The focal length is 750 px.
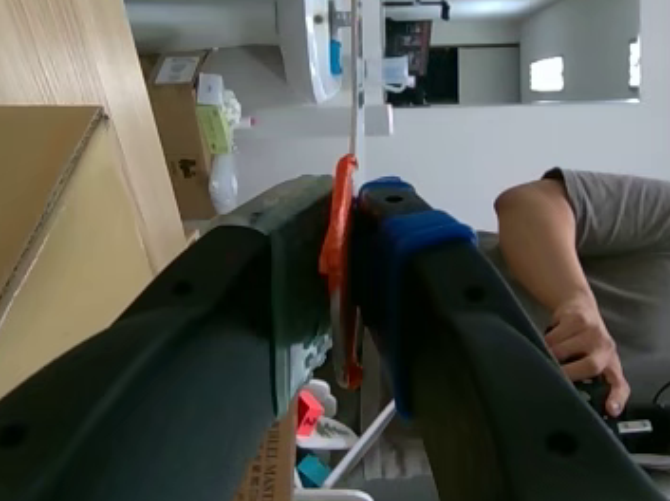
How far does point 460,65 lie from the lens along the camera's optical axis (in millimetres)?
2519

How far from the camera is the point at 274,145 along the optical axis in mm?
2364

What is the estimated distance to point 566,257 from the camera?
88.5 centimetres

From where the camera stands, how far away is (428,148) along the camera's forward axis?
2.456 meters

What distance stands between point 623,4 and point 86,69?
2.312 m

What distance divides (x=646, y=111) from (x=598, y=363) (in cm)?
195.1

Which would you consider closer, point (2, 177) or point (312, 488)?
point (2, 177)

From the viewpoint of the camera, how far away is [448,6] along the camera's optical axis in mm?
2475

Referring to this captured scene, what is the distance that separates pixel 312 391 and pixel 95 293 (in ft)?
2.064

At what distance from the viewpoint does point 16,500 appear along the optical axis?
59 mm

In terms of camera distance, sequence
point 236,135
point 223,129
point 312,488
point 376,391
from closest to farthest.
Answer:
point 312,488 → point 376,391 → point 223,129 → point 236,135

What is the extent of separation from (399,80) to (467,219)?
20.43 inches

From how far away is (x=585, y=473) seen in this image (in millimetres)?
61

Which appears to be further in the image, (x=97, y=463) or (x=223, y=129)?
(x=223, y=129)

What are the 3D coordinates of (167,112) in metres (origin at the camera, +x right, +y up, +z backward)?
(-0.451, 0.377, -2.055)

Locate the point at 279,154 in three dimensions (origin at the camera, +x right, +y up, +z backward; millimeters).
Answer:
(-171, 306, -2371)

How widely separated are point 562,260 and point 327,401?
0.322m

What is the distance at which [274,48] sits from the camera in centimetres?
229.4

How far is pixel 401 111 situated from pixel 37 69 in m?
2.126

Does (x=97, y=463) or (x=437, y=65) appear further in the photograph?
(x=437, y=65)

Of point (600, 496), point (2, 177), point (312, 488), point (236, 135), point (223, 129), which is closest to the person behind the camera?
point (600, 496)

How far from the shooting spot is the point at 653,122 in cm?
236.3

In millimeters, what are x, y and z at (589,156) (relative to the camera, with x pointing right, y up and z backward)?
(855, 315, -2412)
